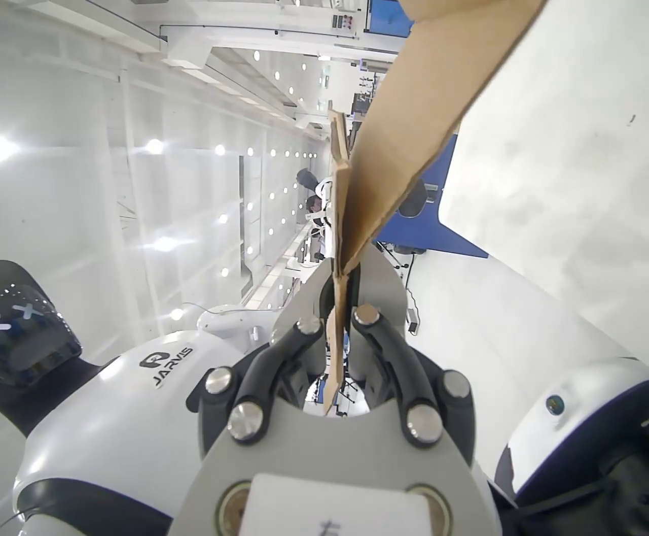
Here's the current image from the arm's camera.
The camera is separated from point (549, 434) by 0.555m.
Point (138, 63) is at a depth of 3.228m.
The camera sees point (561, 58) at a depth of 0.334m.
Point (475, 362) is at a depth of 1.430m.
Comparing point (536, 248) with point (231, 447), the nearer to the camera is point (231, 447).
